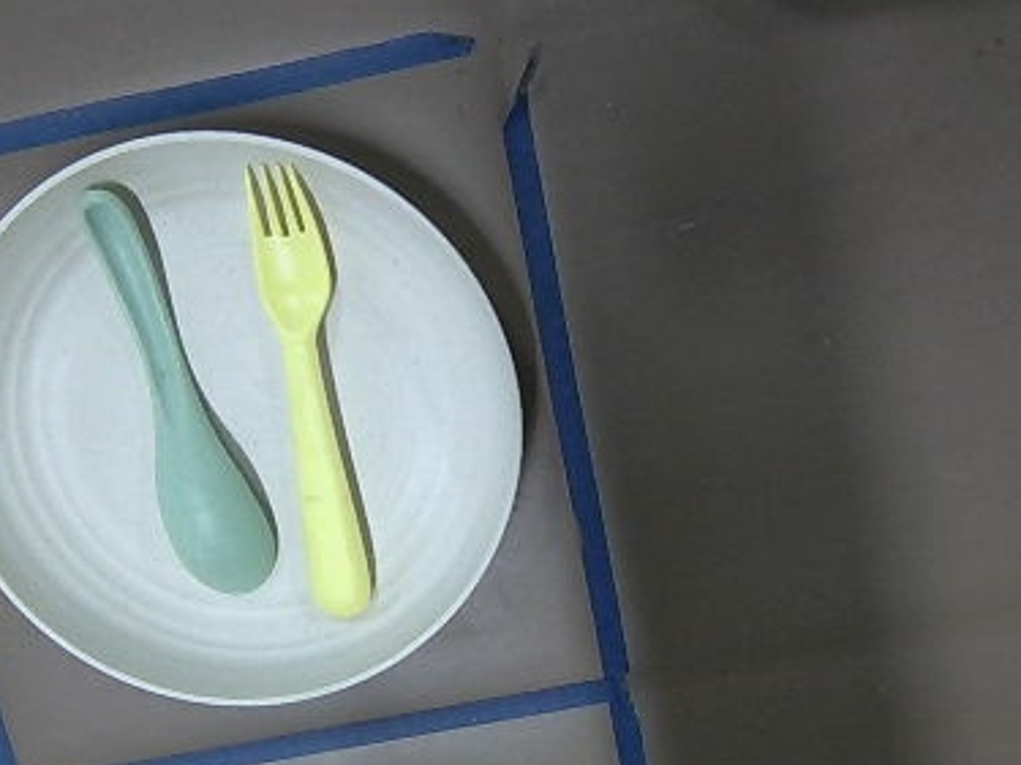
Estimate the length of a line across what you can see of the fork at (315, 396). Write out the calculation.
True size ~ 15.7 cm
Endpoints: (276, 168), (353, 613)
Size in pixels = sqrt((353 - 276)**2 + (613 - 168)**2) = 452 px
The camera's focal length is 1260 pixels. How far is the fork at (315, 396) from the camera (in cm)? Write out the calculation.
Distance = focal length * true size / size in pixels = 1260 * 15.7 / 452 = 43.8 cm
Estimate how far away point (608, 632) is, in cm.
47.1
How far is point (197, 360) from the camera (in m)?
0.45
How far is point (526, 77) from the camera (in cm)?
42.2
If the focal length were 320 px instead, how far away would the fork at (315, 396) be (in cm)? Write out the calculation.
Distance = focal length * true size / size in pixels = 320 * 15.7 / 452 = 11.1 cm
